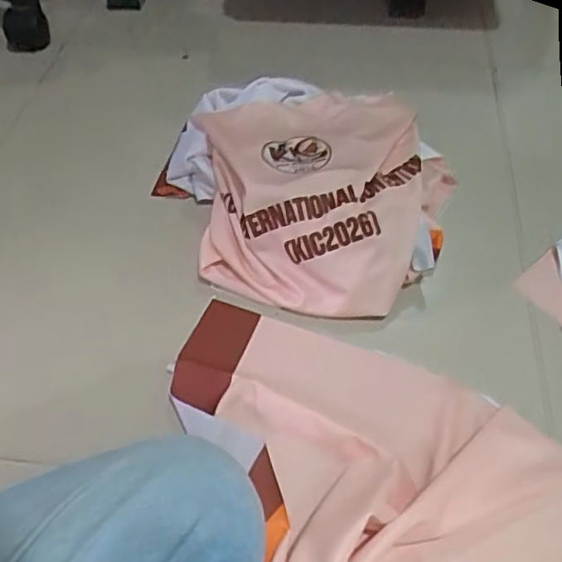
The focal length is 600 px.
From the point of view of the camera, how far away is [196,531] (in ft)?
1.058

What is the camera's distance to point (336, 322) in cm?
55.3

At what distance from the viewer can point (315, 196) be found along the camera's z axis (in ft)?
1.830

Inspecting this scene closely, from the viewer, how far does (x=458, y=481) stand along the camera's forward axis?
43.7 cm

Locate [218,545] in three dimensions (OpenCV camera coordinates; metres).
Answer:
(-0.034, 0.145, 0.328)

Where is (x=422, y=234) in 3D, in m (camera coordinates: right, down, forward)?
(0.134, -0.044, 0.569)

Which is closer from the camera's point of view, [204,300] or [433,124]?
[204,300]

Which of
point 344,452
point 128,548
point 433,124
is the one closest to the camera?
point 128,548

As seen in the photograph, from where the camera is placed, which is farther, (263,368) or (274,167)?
(274,167)

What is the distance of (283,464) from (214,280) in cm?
19.4

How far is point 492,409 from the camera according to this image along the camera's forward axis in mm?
494

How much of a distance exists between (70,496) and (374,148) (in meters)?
0.440

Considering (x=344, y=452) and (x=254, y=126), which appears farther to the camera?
(x=254, y=126)

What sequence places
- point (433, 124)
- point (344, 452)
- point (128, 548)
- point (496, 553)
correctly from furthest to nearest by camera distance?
point (433, 124) > point (344, 452) > point (496, 553) > point (128, 548)

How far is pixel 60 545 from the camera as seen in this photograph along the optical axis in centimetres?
31.3

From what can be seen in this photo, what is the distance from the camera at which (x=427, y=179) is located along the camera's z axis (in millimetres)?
642

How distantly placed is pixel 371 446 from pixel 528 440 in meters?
0.126

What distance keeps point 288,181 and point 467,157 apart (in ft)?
0.877

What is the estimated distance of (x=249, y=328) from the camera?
55.9 cm

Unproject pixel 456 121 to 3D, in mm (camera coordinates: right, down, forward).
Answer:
(226, -206, 773)

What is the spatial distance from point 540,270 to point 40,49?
2.441 feet

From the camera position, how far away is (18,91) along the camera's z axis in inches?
32.85

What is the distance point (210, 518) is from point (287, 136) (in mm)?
450
